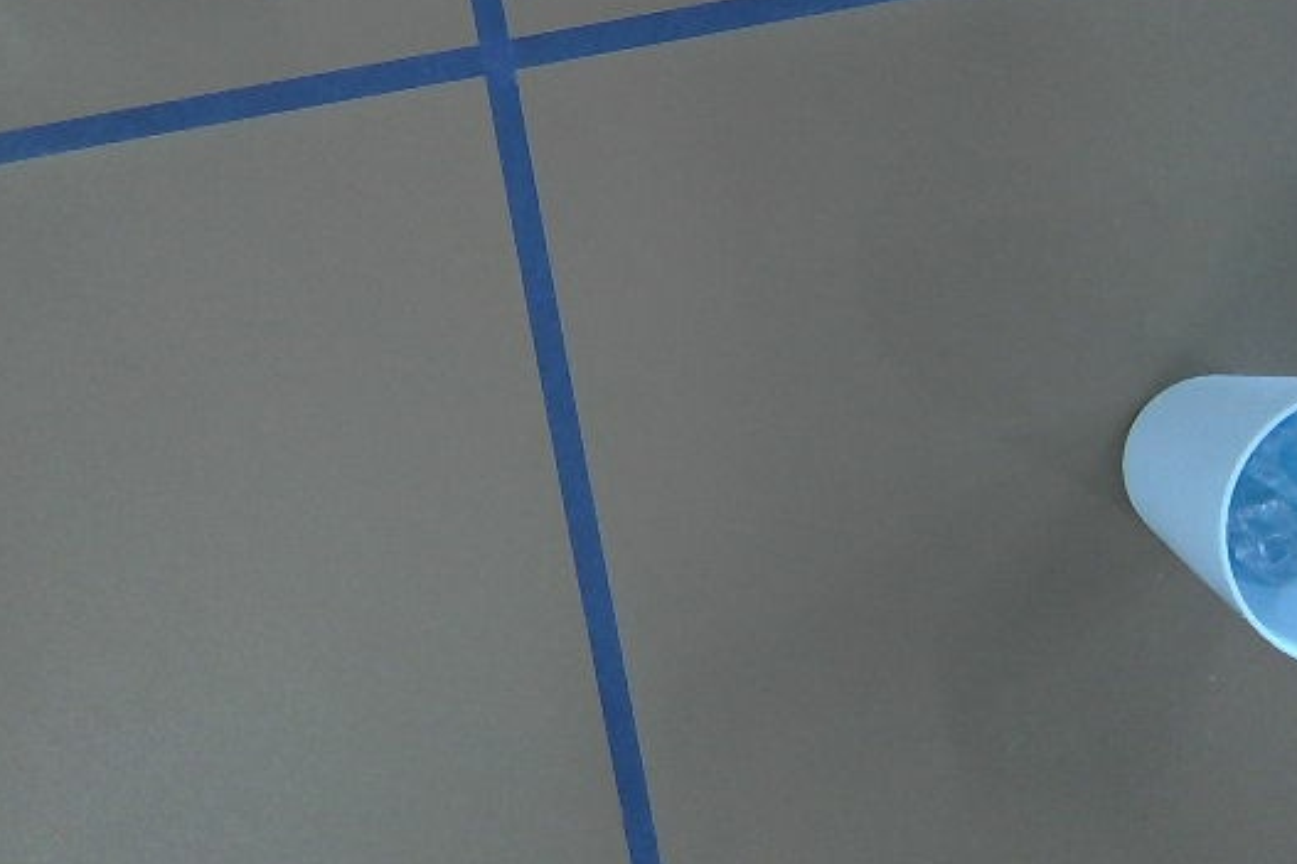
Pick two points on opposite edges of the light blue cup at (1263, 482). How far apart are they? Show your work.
Real size ≈ 7.5 cm
Edge pixels: (1263, 377), (1263, 636)
Size in pixels = 636 − 377 = 259 px
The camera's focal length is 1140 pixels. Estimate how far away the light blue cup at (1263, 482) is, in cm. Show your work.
Distance = focal length × real size ÷ size in pixels = 1140 × 7.5 ÷ 259 = 33.0 cm
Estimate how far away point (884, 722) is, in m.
0.38
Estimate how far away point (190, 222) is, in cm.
37.1
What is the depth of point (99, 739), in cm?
38.0
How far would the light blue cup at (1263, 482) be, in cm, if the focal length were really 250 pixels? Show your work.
Distance = focal length × real size ÷ size in pixels = 250 × 7.5 ÷ 259 = 7.2 cm
